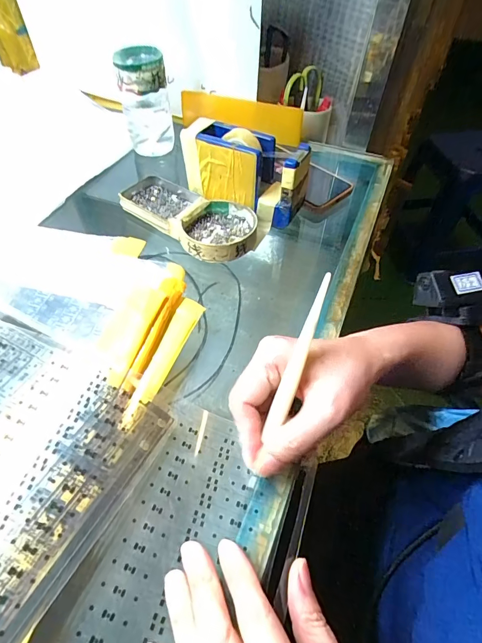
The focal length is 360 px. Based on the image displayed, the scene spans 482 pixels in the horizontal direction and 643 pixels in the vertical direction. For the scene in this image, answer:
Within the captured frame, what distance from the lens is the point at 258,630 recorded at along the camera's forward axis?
0.579 feet

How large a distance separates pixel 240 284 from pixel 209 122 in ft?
0.81

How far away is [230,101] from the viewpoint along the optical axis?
0.54 m

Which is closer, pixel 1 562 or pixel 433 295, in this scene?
pixel 1 562

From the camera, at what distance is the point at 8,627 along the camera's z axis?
177 mm

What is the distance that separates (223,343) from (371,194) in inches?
10.99

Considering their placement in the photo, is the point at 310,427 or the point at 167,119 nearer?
the point at 310,427

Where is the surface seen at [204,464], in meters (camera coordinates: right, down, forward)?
(-0.025, 0.099, 0.251)

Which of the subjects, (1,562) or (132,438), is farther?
(132,438)

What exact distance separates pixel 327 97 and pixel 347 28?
88 millimetres

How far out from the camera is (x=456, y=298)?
0.930 ft

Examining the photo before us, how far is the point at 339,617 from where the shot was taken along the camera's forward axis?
32.5 cm

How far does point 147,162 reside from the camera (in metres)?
0.54

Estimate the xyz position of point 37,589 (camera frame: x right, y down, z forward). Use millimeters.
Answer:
(-105, 138, 187)

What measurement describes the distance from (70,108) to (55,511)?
653 mm

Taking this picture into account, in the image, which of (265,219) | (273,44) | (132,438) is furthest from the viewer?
(273,44)

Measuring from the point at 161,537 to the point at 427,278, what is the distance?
0.883 feet

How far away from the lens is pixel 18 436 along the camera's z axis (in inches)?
8.93

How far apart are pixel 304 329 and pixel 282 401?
4.8 cm

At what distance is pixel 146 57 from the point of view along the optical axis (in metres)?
0.45

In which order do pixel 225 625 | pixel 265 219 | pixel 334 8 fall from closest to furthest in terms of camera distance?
1. pixel 225 625
2. pixel 265 219
3. pixel 334 8

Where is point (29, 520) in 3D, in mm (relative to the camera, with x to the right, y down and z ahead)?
(-118, 111, 202)

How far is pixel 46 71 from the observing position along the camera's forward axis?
665 mm
